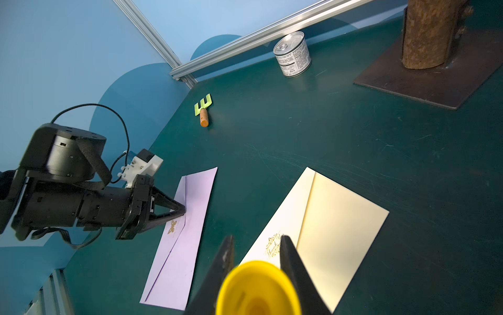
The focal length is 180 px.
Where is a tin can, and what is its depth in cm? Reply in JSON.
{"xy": [290, 50], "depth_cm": 41.0}
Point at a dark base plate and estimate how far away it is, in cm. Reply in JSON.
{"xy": [442, 85], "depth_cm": 24.6}
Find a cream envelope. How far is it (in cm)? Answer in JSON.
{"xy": [331, 221], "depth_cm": 22.2}
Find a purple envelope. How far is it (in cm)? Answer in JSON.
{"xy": [166, 290], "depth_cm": 28.3}
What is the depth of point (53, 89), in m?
0.476
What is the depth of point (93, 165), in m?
0.242
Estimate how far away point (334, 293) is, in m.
0.183
